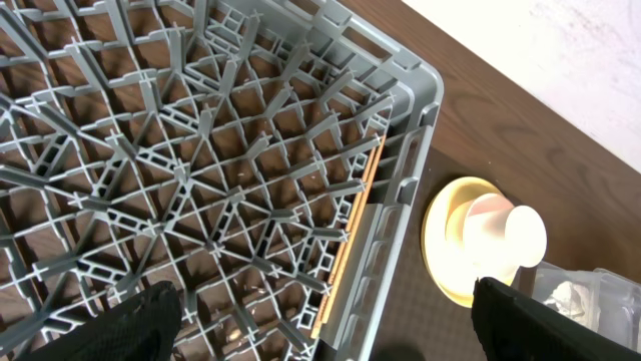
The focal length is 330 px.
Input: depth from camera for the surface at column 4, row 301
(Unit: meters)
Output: 0.277 meters
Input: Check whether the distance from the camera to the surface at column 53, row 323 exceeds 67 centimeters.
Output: no
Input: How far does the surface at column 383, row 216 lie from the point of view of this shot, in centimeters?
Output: 36.5 centimeters
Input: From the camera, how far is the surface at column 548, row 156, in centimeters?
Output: 59.0 centimeters
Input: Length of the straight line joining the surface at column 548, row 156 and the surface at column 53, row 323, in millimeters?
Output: 738 millimeters
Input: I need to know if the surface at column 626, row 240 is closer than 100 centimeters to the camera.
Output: yes
